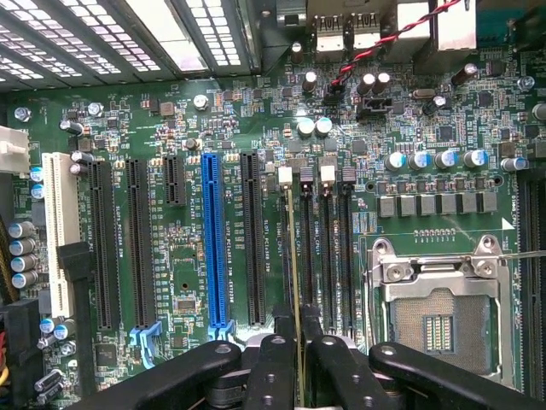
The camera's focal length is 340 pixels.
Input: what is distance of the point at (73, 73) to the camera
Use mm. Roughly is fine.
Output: Roughly 167 millimetres.
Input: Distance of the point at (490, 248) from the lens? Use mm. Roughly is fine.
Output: Roughly 176 millimetres.
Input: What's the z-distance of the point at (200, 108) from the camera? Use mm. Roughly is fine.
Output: Roughly 181 millimetres.
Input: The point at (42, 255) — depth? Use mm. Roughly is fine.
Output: Roughly 188 millimetres.
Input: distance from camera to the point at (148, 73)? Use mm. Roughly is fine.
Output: Roughly 174 millimetres.
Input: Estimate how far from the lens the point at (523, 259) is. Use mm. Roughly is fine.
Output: Roughly 176 millimetres.
